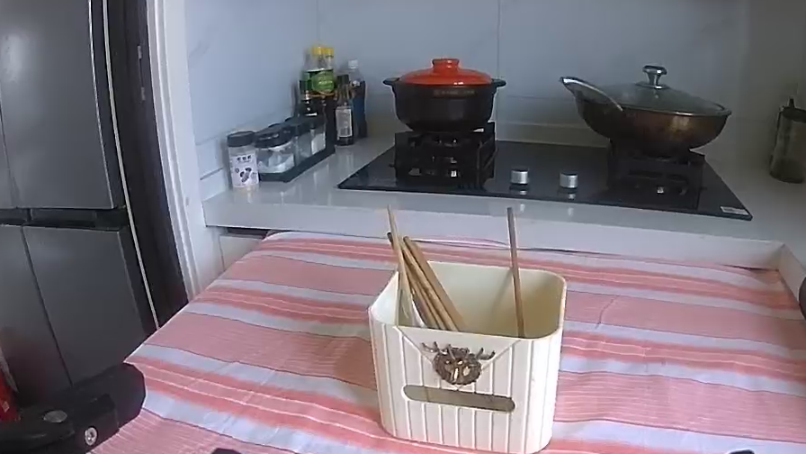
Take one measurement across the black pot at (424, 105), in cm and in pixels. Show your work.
Real size ≈ 19.8 cm
Opposite edges: (395, 104), (493, 107)
Size in the image = √((493 - 395)² + (107 - 104)²) = 98 px
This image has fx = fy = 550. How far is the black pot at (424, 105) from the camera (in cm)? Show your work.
Depth = focal length · real size / size in the image = 550 · 19.8 / 98 = 111.1 cm
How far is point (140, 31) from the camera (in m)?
0.73
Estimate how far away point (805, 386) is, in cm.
55.4
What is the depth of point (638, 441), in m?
0.48
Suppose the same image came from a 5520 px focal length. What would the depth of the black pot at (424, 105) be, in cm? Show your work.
Depth = focal length · real size / size in the image = 5520 · 19.8 / 98 = 1115.3 cm
